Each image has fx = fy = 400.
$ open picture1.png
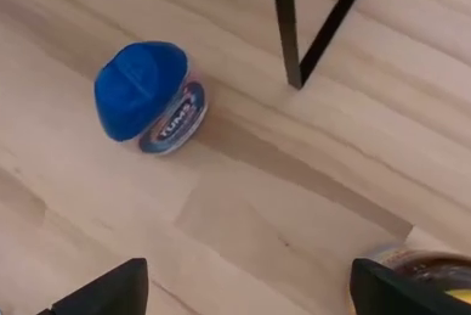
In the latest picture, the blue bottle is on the left.
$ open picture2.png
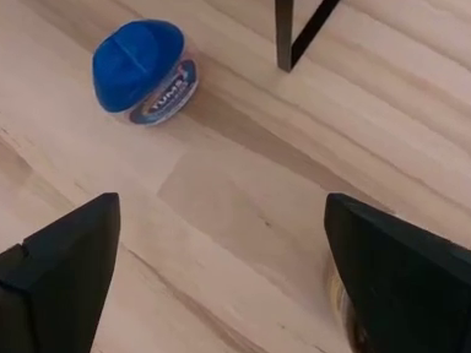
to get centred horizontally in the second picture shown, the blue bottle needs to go right.
